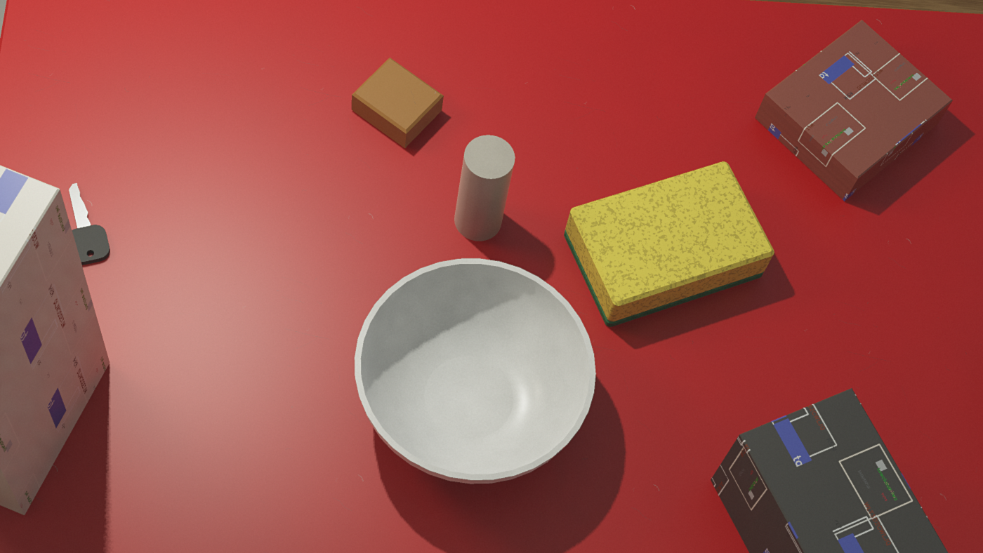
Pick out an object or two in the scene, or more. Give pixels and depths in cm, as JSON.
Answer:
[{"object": "bowl", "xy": [474, 370], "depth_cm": 85.1}, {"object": "block", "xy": [397, 102], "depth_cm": 90.6}]

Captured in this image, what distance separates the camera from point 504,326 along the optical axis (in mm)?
855

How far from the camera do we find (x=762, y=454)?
77.7 cm

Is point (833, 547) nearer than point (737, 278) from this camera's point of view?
Yes

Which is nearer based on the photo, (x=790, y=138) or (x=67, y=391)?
(x=67, y=391)

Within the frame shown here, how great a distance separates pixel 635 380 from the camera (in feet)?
2.83

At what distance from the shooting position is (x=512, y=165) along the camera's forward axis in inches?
32.90

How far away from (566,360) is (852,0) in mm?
664

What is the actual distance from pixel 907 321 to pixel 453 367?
0.848 feet

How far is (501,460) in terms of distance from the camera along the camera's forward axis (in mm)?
822

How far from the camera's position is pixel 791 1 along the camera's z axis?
1.37m

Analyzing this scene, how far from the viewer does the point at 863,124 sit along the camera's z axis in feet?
3.02

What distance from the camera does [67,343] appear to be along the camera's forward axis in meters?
0.76

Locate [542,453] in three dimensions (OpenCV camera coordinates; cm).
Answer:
(2.6, 9.0, 80.9)

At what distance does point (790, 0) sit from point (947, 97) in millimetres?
460

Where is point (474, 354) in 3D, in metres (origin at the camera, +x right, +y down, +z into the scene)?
(-0.009, 0.042, 0.855)

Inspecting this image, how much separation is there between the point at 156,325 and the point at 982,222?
0.47 m

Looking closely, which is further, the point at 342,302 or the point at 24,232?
the point at 342,302
